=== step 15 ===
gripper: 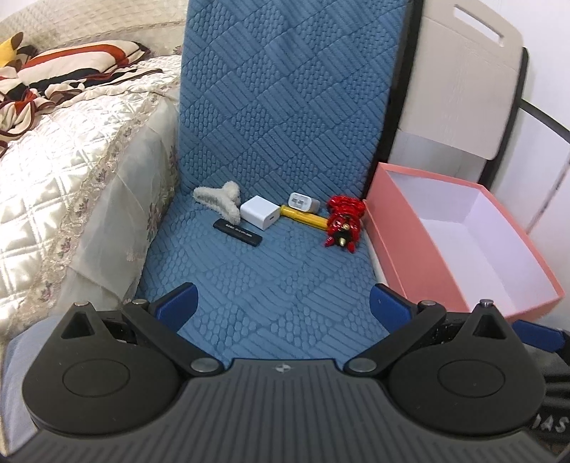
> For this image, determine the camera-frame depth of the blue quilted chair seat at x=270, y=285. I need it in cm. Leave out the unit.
35.5
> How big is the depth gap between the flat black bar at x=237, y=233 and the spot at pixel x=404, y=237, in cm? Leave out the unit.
6.7
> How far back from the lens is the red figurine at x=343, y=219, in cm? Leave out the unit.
43.3
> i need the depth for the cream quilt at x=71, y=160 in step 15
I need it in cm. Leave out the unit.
25.3
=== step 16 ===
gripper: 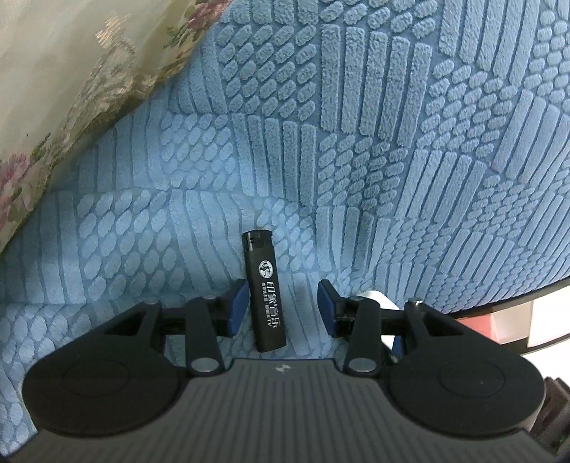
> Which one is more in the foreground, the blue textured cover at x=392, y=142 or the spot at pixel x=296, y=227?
blue textured cover at x=392, y=142
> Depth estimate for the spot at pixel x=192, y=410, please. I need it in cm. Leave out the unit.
4.3
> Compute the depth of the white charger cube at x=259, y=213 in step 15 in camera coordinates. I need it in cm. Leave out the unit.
44.0
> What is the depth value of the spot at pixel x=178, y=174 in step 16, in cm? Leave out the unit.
13.4
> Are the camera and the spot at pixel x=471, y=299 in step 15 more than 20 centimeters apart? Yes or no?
yes
